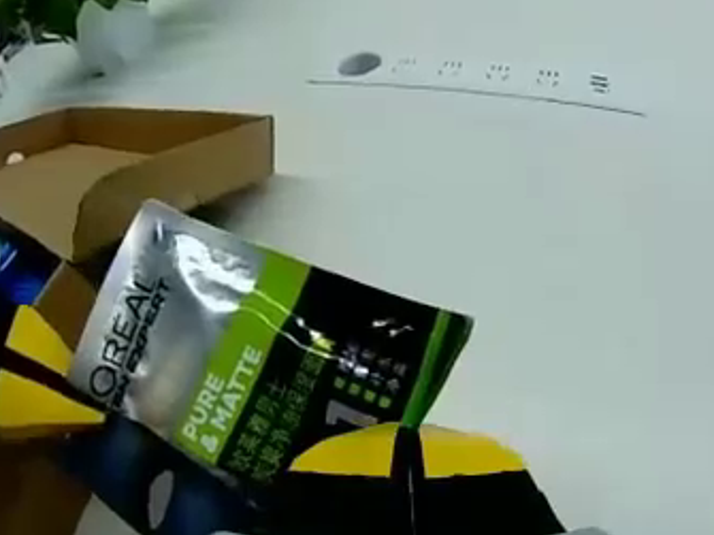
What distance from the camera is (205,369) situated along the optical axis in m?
0.148

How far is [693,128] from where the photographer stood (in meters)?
0.244

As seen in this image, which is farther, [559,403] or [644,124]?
[644,124]

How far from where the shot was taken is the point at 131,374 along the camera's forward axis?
5.87 inches

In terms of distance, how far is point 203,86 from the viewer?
0.440 metres

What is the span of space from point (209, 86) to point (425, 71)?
9.16 inches

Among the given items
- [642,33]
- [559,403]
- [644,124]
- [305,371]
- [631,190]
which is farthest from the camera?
[642,33]

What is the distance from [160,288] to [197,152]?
9.2 cm

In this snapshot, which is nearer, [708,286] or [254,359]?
[254,359]

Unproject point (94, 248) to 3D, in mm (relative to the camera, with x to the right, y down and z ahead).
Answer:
(-120, -6, 181)

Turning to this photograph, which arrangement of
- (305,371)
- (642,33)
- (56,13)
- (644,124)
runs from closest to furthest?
(305,371) → (644,124) → (642,33) → (56,13)

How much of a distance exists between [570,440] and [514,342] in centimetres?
5.4

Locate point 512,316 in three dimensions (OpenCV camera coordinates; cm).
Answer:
(7.4, 2.4, 20.5)

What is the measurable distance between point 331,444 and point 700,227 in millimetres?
233

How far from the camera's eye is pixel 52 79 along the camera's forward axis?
701mm

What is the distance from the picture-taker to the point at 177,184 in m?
0.216

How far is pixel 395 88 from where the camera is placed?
0.344 m

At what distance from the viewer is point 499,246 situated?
0.230m

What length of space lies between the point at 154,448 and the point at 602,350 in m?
0.190

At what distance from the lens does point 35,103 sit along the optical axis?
638 mm

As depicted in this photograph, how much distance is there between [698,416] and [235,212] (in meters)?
0.295

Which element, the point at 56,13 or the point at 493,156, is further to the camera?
the point at 56,13

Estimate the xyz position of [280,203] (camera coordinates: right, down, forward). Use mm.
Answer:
(-51, -42, 292)
